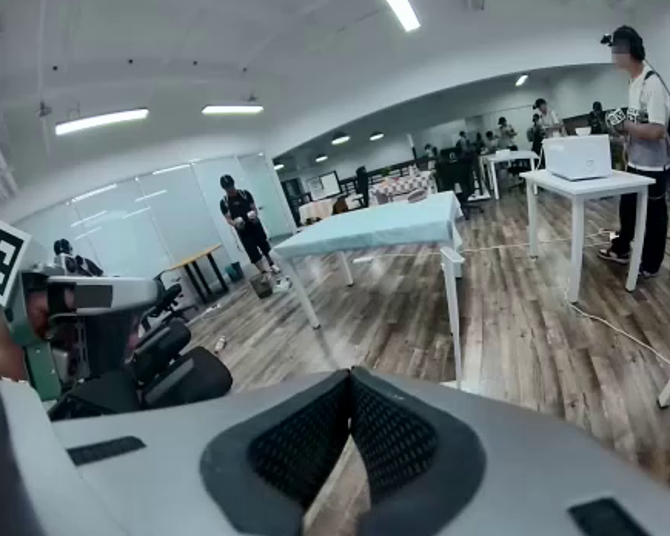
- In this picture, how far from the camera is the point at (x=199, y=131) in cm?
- 372 cm.
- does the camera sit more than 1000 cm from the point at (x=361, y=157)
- No.
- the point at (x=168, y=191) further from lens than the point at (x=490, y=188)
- No.
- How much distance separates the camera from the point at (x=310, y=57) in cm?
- 345 cm.
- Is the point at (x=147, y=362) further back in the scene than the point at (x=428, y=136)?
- No.
